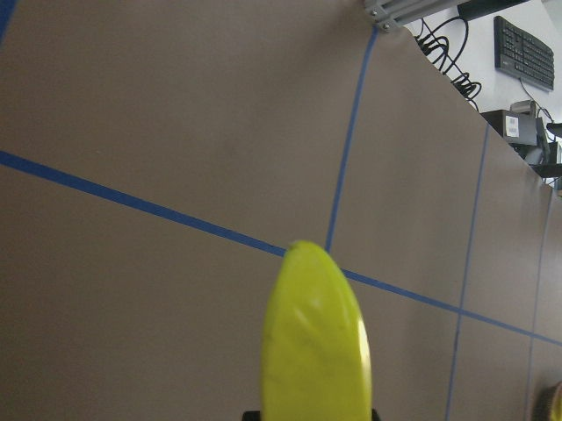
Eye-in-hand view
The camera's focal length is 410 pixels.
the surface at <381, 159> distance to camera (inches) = 24.5
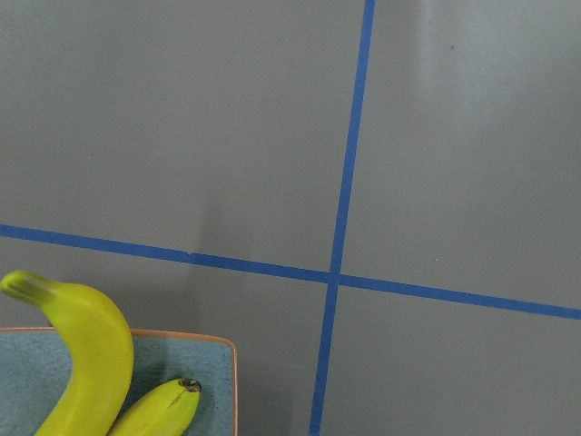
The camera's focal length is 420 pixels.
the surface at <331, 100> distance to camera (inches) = 16.2
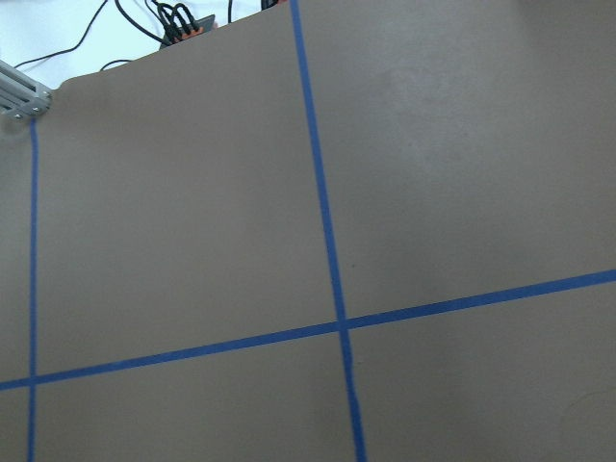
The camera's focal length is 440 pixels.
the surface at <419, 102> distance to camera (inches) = 18.6
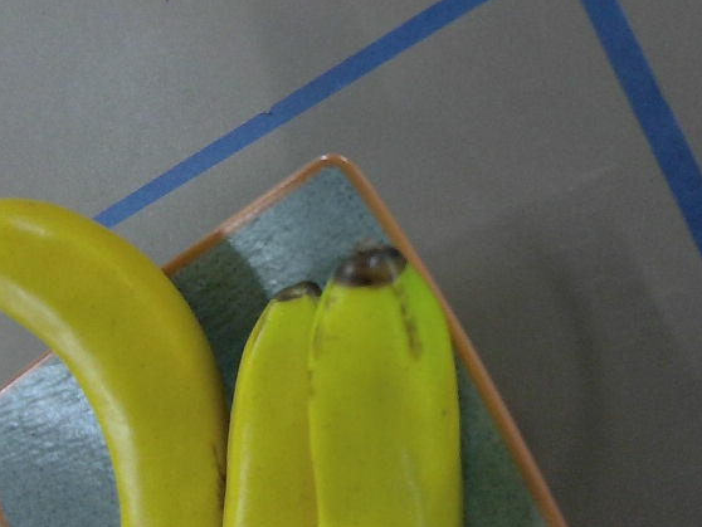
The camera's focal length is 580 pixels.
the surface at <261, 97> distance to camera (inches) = 10.3
